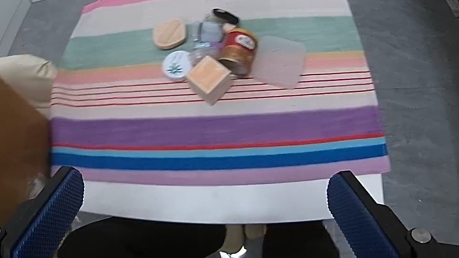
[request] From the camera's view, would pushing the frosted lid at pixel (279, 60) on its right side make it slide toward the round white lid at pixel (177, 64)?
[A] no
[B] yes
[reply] B
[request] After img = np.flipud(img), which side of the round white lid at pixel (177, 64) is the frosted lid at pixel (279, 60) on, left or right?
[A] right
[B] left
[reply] A
